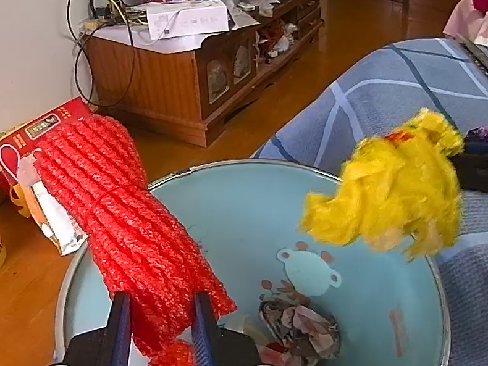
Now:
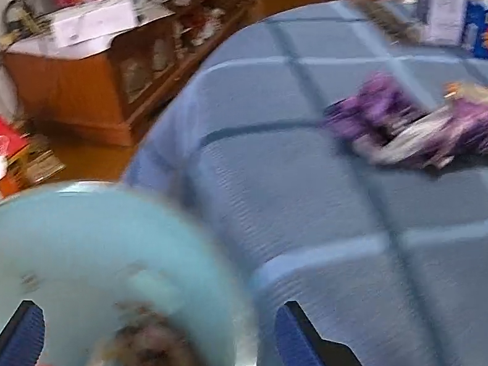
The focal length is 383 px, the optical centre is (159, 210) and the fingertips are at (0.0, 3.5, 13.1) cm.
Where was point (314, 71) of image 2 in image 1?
[441, 99]
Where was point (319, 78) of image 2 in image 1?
[445, 106]
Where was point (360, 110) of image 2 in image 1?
out of view
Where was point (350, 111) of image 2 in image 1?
out of view
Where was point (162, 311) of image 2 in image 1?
[308, 293]
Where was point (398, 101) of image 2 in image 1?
out of view
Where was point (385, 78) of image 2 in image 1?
out of view
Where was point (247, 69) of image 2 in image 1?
[394, 88]
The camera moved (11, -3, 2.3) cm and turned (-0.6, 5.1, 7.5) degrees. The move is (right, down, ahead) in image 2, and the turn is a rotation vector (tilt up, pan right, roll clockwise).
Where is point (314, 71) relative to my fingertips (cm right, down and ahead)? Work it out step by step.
Match in image 1: (441, 99)
Lens distortion: too large to triangulate
Depth ≈ 29.5 cm
Right of the camera ≈ 13.4 cm
Down from the camera ≈ -12.0 cm
Offset = (right, down, depth) - fingertips = (13.4, -12.0, 29.5) - (0.0, 3.5, 13.1) = (13.4, -15.5, 16.4) cm
Between the fingers? no
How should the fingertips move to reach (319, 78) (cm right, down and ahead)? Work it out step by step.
Match in image 1: (445, 106)
Lens distortion: too large to triangulate
Depth ≈ 28.6 cm
Right of the camera ≈ 13.3 cm
Down from the camera ≈ -11.0 cm
Offset = (right, down, depth) - fingertips = (13.3, -11.0, 28.6) - (0.0, 3.5, 13.1) = (13.3, -14.5, 15.5) cm
Between the fingers? no
